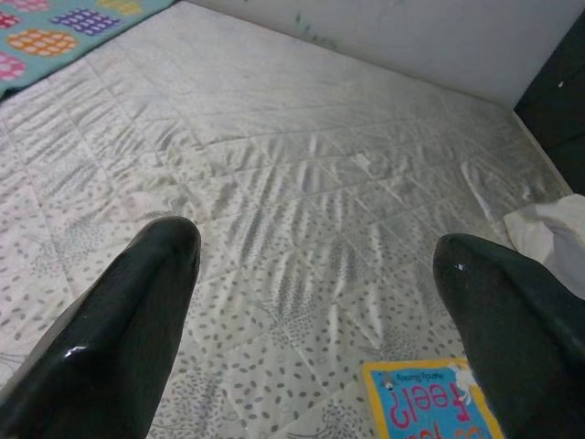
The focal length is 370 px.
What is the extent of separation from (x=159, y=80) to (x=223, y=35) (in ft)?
1.269

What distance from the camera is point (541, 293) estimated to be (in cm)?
6.7

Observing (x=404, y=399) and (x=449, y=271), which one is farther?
(x=404, y=399)

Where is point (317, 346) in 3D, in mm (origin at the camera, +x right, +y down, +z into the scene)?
(27, 161, 469)

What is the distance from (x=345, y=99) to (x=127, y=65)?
0.562 meters

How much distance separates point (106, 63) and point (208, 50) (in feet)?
0.955

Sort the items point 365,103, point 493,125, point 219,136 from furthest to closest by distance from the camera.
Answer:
point 493,125 → point 365,103 → point 219,136

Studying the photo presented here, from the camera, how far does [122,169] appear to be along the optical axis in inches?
23.78

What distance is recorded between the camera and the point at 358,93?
109.1cm

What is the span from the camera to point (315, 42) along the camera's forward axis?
4.330 feet

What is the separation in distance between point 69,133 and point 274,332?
497mm

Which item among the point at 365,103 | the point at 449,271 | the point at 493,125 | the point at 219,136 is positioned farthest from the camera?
the point at 493,125

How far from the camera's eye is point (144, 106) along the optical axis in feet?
2.450

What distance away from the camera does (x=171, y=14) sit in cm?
113.3

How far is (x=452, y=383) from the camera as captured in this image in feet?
1.574

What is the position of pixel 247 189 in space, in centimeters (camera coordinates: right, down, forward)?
(-8.6, -5.2, 64.7)

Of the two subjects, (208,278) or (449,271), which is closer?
(449,271)

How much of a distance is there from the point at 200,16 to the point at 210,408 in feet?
3.927

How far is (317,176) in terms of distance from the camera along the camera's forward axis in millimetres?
731

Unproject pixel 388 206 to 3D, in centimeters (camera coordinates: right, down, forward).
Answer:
(18.0, -2.6, 72.8)

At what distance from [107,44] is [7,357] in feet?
2.580

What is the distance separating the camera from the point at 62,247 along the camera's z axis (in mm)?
476

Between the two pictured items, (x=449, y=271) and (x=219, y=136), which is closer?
(x=449, y=271)
